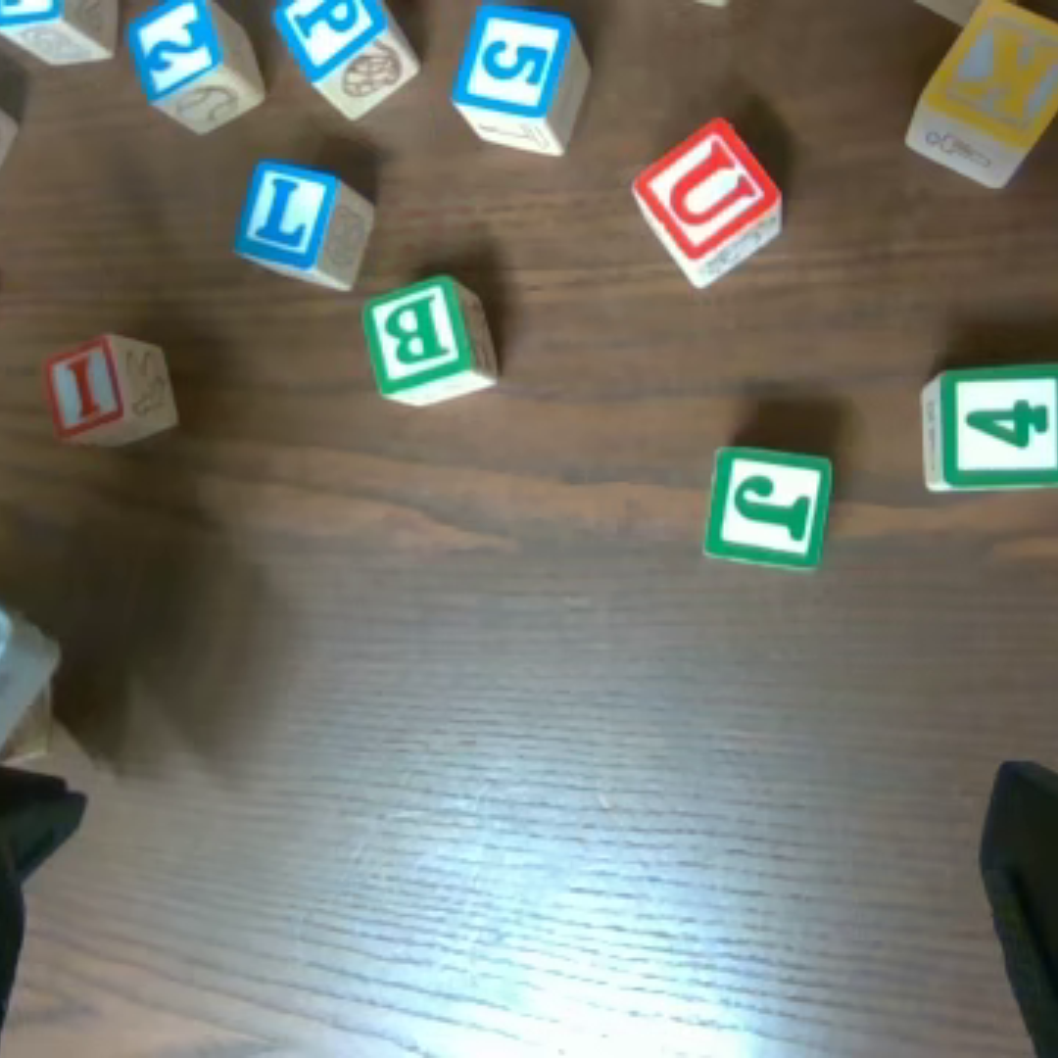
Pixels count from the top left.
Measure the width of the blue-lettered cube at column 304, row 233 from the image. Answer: Around 40 millimetres across.
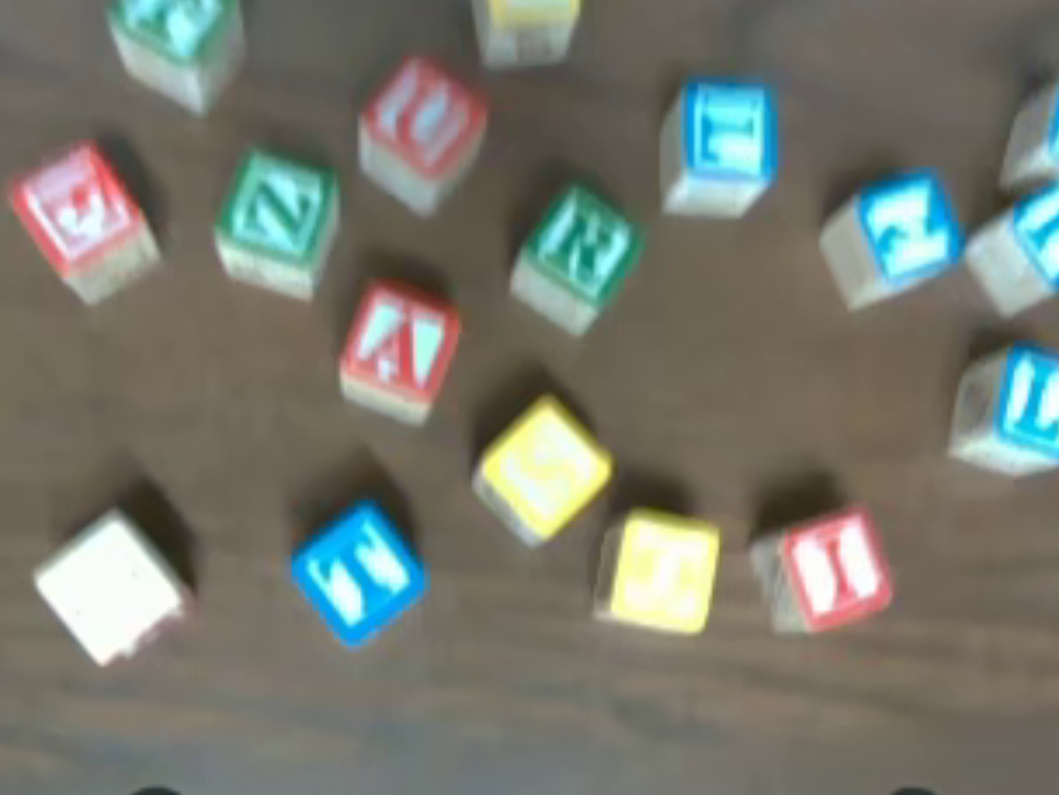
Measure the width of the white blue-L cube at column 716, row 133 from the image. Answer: Around 37 millimetres across.
